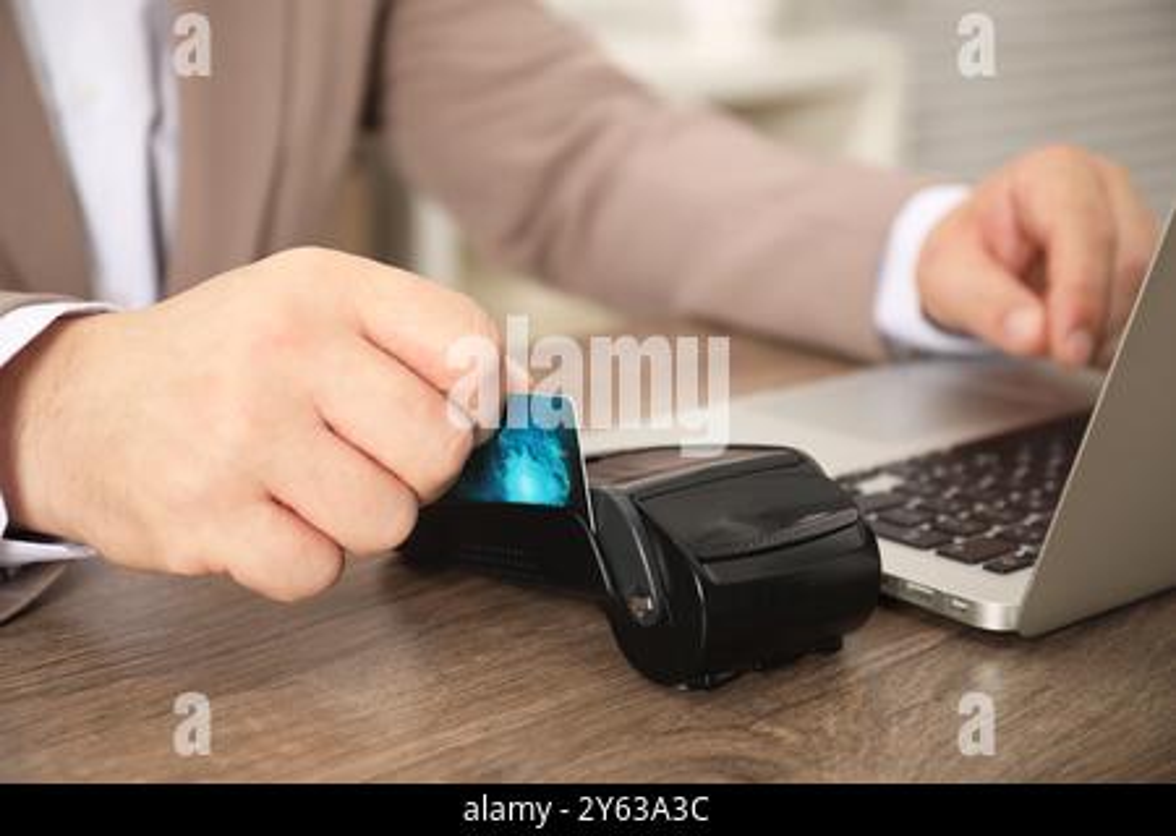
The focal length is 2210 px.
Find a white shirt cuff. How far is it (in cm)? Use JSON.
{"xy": [905, 278], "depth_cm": 124.7}
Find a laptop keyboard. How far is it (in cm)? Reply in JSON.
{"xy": [973, 495], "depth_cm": 95.4}
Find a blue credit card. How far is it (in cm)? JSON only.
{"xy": [529, 458], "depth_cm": 83.9}
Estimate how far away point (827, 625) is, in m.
0.82
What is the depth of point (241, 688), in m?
0.83
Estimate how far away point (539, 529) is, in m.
0.86
